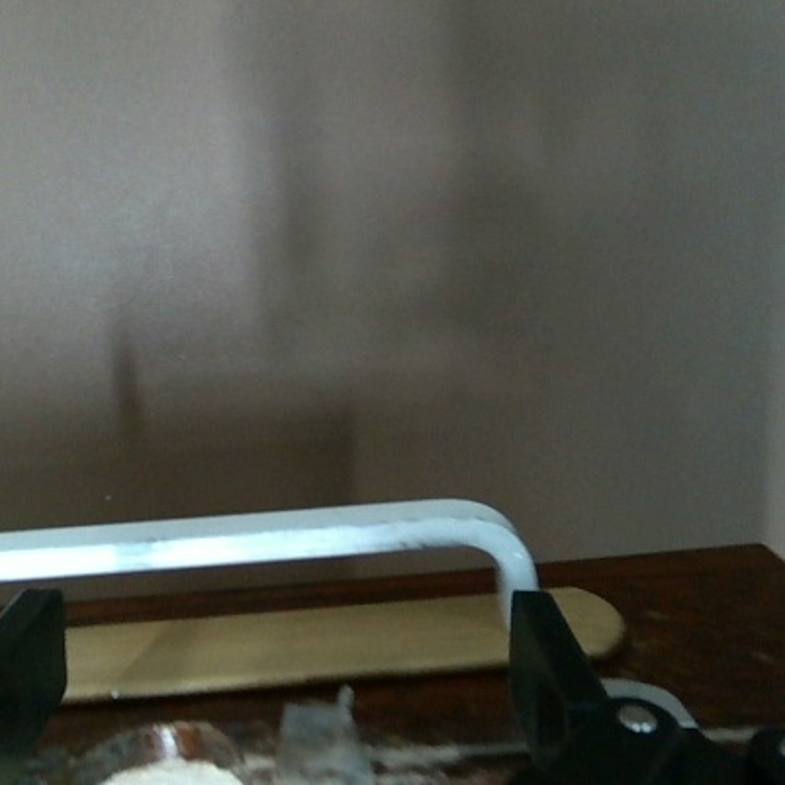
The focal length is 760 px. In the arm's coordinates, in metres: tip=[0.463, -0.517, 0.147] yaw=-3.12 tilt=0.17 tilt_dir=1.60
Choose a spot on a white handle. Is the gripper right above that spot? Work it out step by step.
White handle: at (406, 525)
Spot straight below the gripper: (294, 556)
Error right in the image ≈ 0.027 m
Error up in the image ≈ 0.007 m
Image right, in the arm's axes = (cos(yaw), sin(yaw)) = (cos(-3.12), sin(-3.12)) = (-1.000, -0.022)
Image up, in the arm's axes = (-sin(yaw), cos(yaw)) = (0.022, -1.000)
Move = error right × image right + error up × image up = 0.027 × (-1.000, -0.022) + 0.007 × (0.022, -1.000) = (-0.027, -0.008) m
Target = tip + move = (0.463, -0.517) + (-0.027, -0.008) = (0.436, -0.525) m
Length of the move = √((-0.027)² + (-0.008)²) = 0.028 m
Lined up (within 0.02 m)? 0.028 ≥ 0.02, so no
